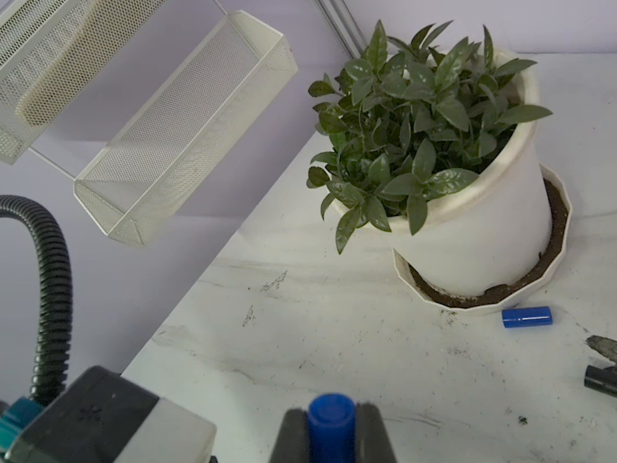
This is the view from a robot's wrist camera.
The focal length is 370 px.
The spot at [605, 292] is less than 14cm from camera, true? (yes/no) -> No
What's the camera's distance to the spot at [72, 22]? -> About 38.0cm
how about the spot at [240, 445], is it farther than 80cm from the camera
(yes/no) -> No
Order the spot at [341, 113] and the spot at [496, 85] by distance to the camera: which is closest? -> The spot at [496, 85]
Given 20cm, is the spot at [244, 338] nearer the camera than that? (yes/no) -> No
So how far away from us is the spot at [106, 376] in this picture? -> About 12.1cm
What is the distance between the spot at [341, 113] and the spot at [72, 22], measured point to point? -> About 30.8cm
